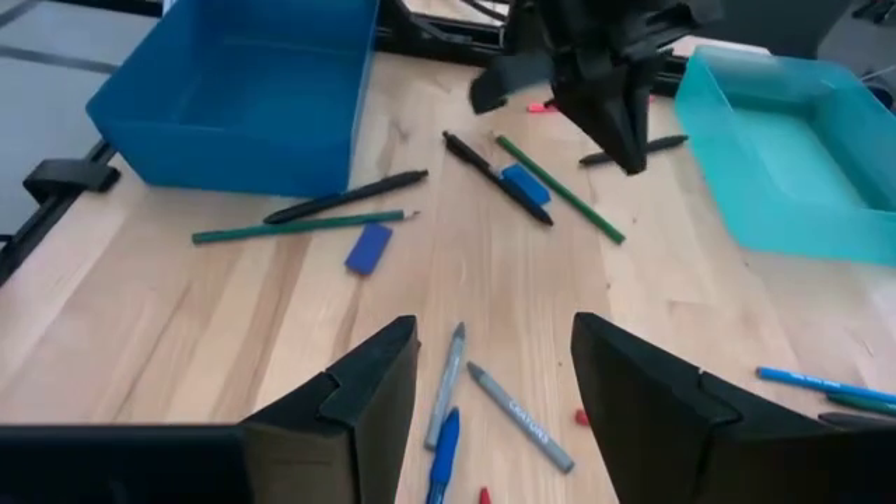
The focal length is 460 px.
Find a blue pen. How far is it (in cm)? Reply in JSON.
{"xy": [444, 447], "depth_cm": 26.1}
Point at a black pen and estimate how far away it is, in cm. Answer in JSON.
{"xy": [352, 198], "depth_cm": 37.6}
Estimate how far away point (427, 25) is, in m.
0.53
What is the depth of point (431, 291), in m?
0.34
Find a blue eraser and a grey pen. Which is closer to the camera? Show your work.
Blue eraser: pixel (367, 248), depth ≈ 34.5 cm
Grey pen: pixel (518, 415), depth ≈ 28.2 cm
Compare the depths: 28.2 < 34.5
Answer: grey pen
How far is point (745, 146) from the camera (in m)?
0.40
